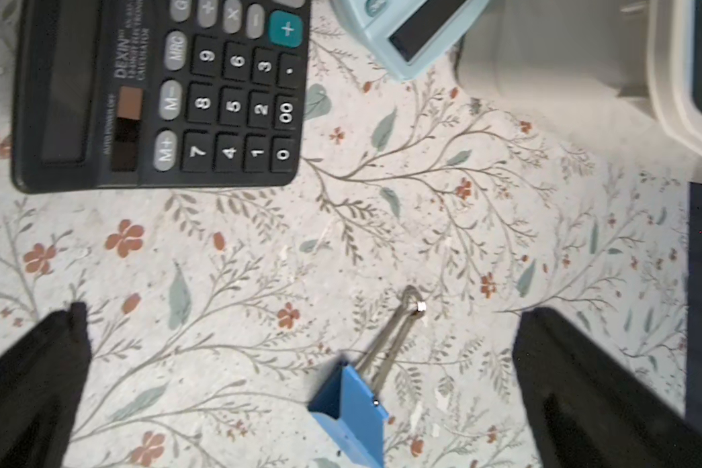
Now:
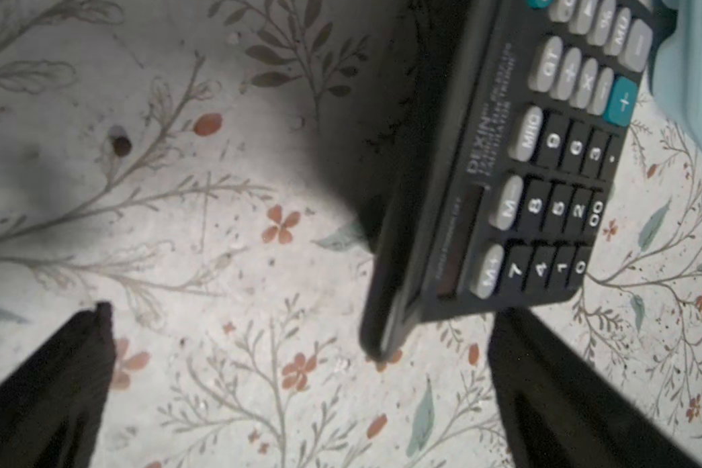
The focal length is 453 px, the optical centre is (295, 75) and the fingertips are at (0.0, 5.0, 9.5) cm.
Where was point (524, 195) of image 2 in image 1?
[188, 95]
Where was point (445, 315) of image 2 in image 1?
[122, 184]
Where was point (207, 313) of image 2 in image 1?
out of view
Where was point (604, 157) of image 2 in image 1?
[278, 69]
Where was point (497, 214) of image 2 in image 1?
[159, 108]
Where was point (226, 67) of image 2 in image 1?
out of view
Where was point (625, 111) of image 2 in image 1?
[291, 36]
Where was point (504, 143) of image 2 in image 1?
[153, 57]
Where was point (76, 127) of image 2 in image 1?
out of view
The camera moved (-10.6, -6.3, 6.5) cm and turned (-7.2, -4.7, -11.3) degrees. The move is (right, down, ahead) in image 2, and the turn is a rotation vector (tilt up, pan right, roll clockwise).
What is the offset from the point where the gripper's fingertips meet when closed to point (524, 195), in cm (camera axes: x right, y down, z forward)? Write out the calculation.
Match in image 1: (188, 95)
Lens distortion: small
Without the rotation = (188, 95) rotated by (7.2, 4.7, 11.3) degrees = (230, 21)
Parallax in x = 230 - 524 = -294 px
Pixels from centre = 230 - 295 = -65 px
Depth = (focal length * move right - pixels from centre * move ahead) / parallax = (453 * (-10.6) - (-65) * 6.5) / (-294) = (-4801.8 - (-422.5)) / (-294) = -4379.3 / (-294) = 14.9 cm
Right of the camera ≈ 7.6 cm
Down from the camera ≈ 3.7 cm
Offset = (right, down, depth) - fingertips = (7.6, 3.7, 14.9) - (0.0, 5.0, 9.5) = (7.6, -1.3, 5.4) cm
If I closed now, would that point be between the fingertips? no
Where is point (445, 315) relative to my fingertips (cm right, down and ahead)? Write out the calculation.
Match in image 1: (122, 184)
Lens distortion: small
Without the rotation = (122, 184) rotated by (7.2, 4.7, 11.3) degrees = (154, 93)
Parallax in x = 154 - 445 = -291 px
Pixels from centre = 154 - 295 = -141 px
Depth = (focal length * move right - pixels from centre * move ahead) / parallax = (453 * (-10.6) - (-141) * 6.5) / (-291) = (-4801.8 - (-916.5)) / (-291) = -3885.3 / (-291) = 13.4 cm
Right of the camera ≈ 4.4 cm
Down from the camera ≈ 6.6 cm
Offset = (right, down, depth) - fingertips = (4.4, 6.6, 13.4) - (0.0, 5.0, 9.5) = (4.4, 1.6, 3.9) cm
If I closed now, would that point be between the fingertips? no
